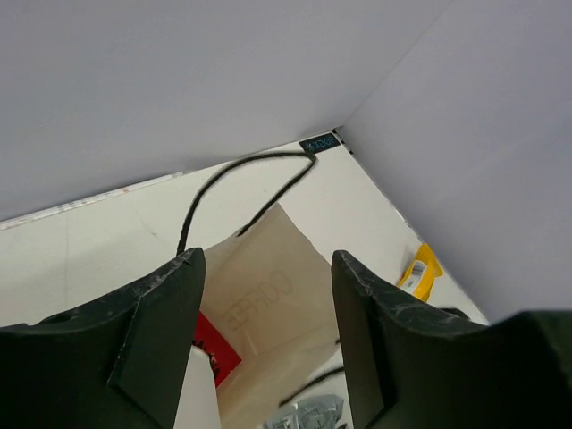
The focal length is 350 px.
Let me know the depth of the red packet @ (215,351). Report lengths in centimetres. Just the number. 39.0
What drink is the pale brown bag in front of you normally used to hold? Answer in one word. Coffee
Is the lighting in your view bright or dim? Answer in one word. Dim
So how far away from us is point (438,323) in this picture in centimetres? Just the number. 7.0
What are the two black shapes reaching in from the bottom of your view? Gripper fingers
